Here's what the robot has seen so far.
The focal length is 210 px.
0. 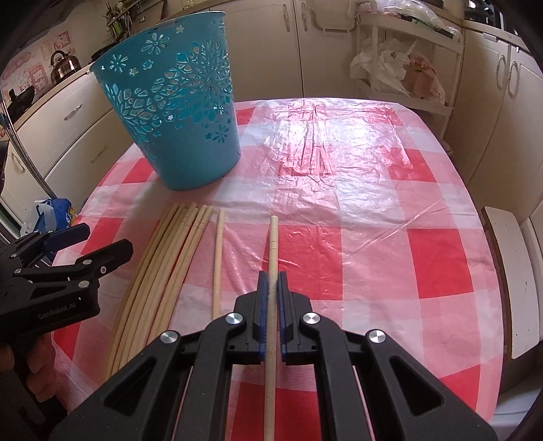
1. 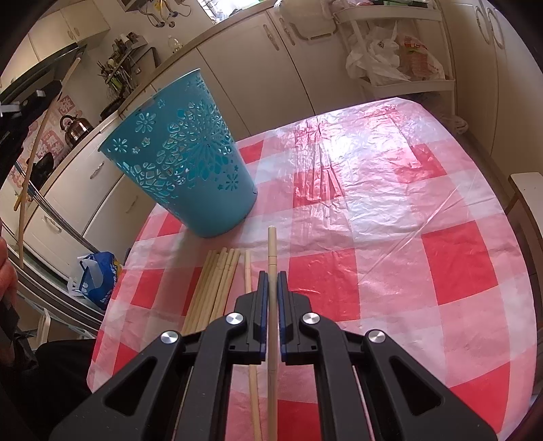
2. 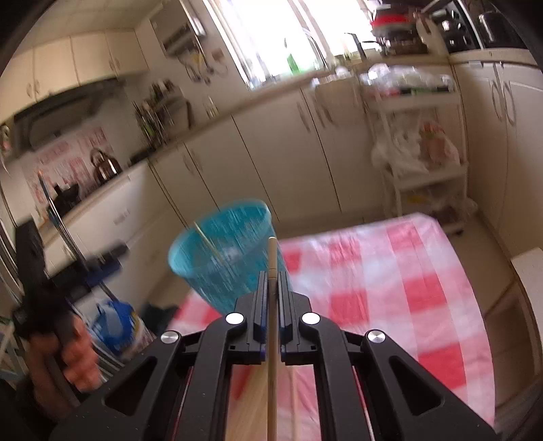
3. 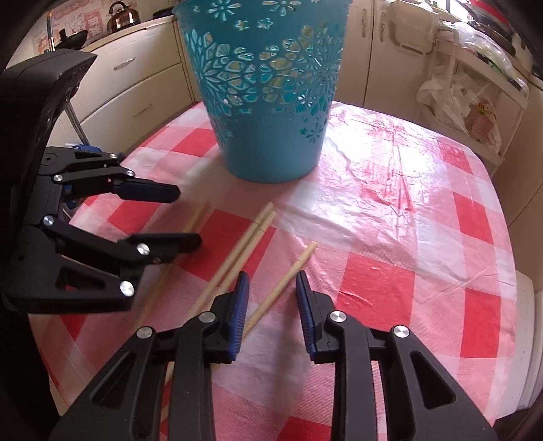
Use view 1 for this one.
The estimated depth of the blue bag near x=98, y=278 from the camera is 55.3 cm.
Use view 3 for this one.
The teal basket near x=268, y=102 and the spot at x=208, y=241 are 10.6 cm apart.
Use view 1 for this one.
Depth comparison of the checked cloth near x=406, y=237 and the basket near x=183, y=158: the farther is the basket.
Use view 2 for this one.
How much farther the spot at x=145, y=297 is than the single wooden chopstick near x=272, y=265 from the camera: 97.0 cm.
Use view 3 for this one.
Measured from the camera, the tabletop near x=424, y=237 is 13.9 cm away.
